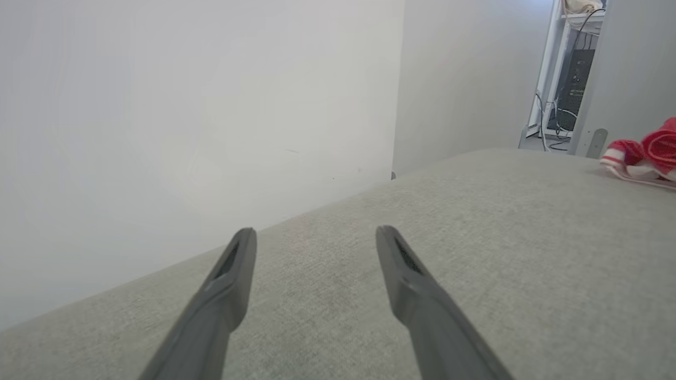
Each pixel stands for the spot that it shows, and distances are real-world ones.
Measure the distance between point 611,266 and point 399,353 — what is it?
0.148 m

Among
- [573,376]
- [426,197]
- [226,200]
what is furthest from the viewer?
[226,200]

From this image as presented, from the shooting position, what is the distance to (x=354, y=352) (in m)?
0.135

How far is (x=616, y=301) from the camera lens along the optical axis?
0.520 feet

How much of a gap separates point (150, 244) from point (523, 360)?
367mm

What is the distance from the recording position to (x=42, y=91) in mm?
238

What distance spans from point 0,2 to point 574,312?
436mm

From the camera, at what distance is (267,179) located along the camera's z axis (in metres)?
0.431

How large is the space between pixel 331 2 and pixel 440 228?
1.184 ft

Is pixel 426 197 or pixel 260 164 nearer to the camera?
pixel 426 197

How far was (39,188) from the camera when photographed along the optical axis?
9.93 inches

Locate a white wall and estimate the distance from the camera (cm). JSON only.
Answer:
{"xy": [140, 100], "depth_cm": 29.7}

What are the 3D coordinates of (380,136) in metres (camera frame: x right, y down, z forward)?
(0.079, -0.104, 0.581)

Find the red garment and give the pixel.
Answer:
(669, 153)

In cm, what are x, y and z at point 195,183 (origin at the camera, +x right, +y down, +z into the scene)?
(-17.7, -0.8, 35.9)

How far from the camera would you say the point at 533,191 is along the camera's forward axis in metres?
0.293

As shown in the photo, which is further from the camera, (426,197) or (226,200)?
(226,200)

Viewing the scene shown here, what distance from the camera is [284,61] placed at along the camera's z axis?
39.8cm

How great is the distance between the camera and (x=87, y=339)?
14.5 centimetres
